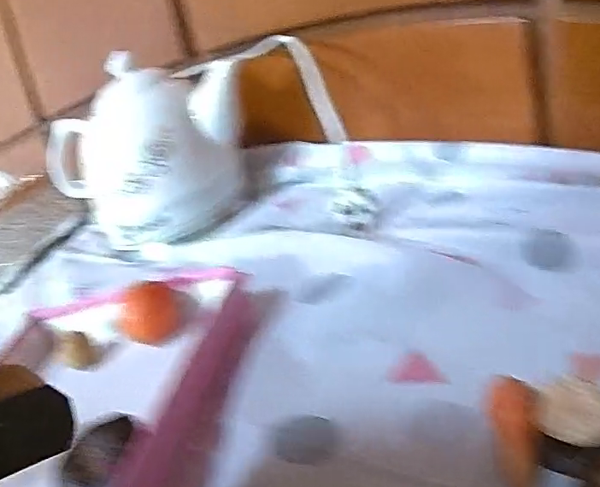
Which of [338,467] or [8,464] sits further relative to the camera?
[338,467]

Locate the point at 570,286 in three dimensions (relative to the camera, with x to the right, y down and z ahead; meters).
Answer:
(0.150, 0.018, 0.268)

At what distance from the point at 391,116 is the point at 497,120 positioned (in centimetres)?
10.1

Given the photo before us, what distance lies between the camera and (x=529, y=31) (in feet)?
1.265

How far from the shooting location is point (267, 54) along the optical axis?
53.1 cm

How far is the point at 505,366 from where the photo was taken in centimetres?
22.5

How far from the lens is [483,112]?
0.439 metres

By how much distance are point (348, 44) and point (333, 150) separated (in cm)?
10.7

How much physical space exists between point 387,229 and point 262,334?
12.9 centimetres

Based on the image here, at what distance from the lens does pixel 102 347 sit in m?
0.341

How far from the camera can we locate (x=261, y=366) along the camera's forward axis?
0.866 feet

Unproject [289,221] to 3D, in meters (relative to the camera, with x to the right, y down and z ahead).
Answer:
(-0.009, -0.018, 0.440)

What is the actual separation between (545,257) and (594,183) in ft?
0.439

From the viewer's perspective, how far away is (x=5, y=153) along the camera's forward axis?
0.925 m

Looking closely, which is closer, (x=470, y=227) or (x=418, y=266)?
(x=418, y=266)

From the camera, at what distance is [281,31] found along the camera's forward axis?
0.512 meters

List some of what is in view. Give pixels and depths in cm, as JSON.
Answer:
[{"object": "tray", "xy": [196, 403], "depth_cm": 23.7}, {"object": "carrot", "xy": [514, 433], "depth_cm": 17.6}]

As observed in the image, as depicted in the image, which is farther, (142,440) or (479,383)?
(479,383)
